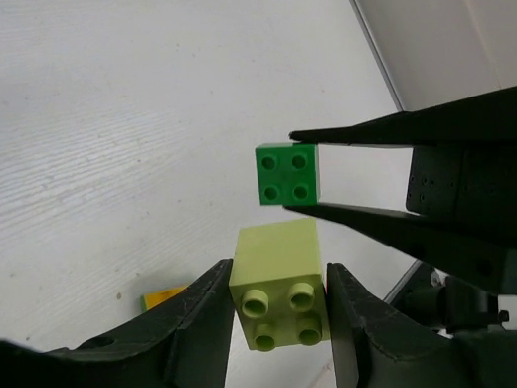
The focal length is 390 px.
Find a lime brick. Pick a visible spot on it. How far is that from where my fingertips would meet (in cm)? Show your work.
Where the fingertips would meet: pixel (279, 269), depth ~ 14.9 cm
Lime brick: pixel (274, 267), depth ~ 13.4 cm
Ahead = object depth - fingertip depth = 13.4 - 14.9 = -1.5 cm
Right of the fingertips ~ -0.1 cm
Down from the fingertips ~ -0.3 cm
Total distance = sqrt(ahead**2 + right**2 + down**2) = sqrt((-1.5)**2 + (-0.1)**2 + (-0.3)**2) = 1.5 cm
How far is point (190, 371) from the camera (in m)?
0.082
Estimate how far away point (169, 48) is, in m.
0.412
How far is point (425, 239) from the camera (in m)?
0.179
